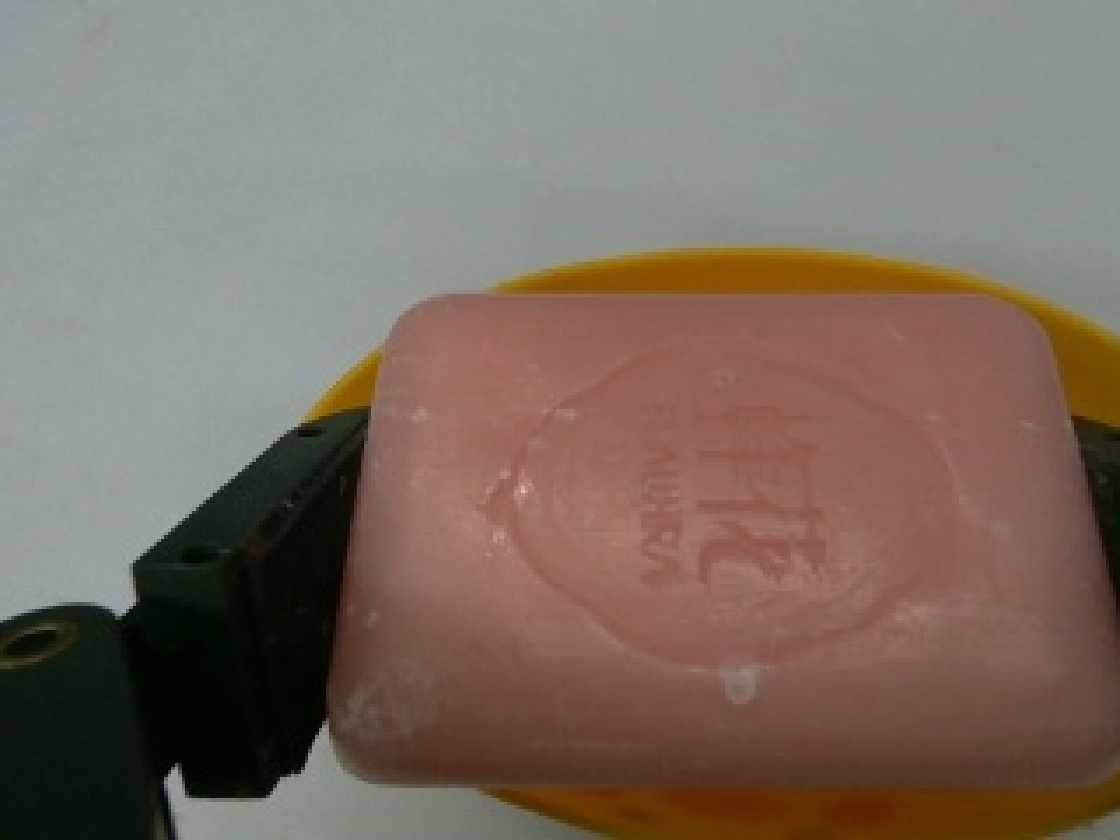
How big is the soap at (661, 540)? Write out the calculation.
Physical size ≈ 7.5 cm
Edges: (351, 540), (1097, 540)
Size in the image = 1097 - 351 = 746 px
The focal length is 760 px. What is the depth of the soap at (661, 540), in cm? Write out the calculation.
Distance = focal length * physical size / size in the image = 760 * 7.5 / 746 = 7.6 cm
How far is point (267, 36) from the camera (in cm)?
21.5
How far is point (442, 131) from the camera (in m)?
0.195
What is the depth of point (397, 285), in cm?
18.2
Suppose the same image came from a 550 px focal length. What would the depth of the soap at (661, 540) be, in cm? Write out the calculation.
Distance = focal length * physical size / size in the image = 550 * 7.5 / 746 = 5.5 cm
